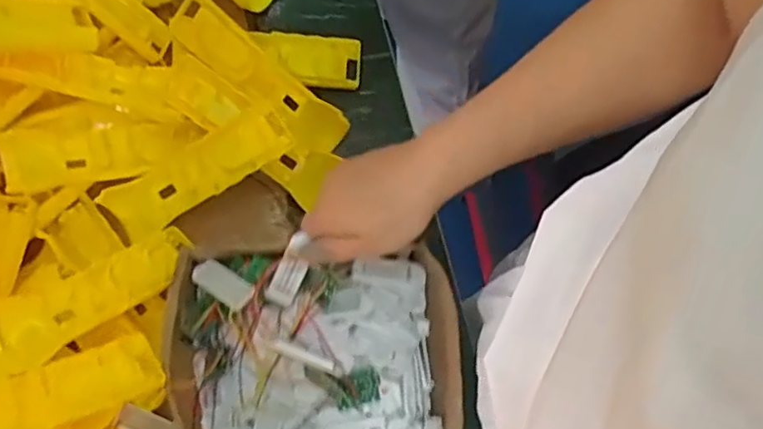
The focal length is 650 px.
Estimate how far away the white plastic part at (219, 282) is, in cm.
47.8
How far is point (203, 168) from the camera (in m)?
0.506
